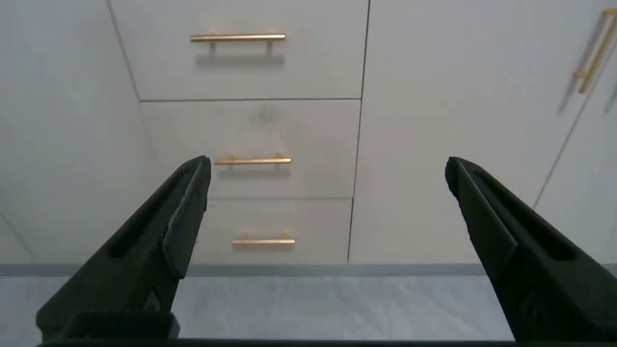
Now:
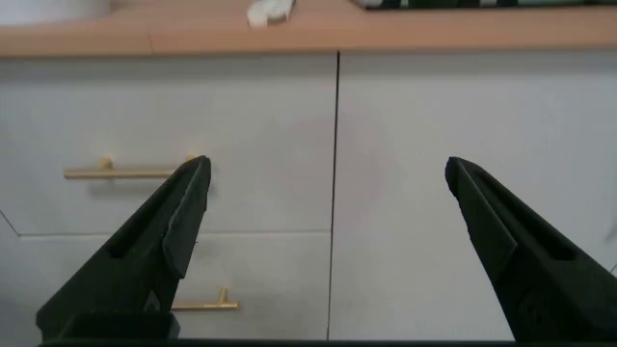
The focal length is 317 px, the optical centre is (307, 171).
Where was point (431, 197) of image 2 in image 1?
[431, 72]
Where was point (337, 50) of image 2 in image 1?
out of view
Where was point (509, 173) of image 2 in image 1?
[484, 53]
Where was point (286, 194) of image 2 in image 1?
[333, 65]
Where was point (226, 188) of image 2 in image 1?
[294, 57]
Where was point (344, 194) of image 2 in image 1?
[372, 67]
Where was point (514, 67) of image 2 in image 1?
out of view
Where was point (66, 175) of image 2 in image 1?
[191, 39]
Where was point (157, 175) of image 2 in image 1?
[251, 43]
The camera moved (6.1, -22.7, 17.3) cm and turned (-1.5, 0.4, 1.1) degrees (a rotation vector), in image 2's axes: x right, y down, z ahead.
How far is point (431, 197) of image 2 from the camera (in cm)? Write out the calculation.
In image 1: (431, 72)
Lens distortion: small
Corrected for the turn = (431, 72) rotated by (1.5, -0.4, -1.1) degrees = (428, 61)
Disparity in y = 61 - 197 = -136 px
Pixels from centre = 61 - 171 = -110 px
Depth = (focal length * move down - pixels from centre * move ahead) / disparity = (317 * (-22.7) - (-110) * 17.3) / (-136) = (-7195.9 - (-1903)) / (-136) = -5292.9 / (-136) = 38.9 cm
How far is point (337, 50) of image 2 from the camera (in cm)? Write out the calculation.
In image 1: out of view, so can't triangulate
Depth by eye: about 26.8 cm
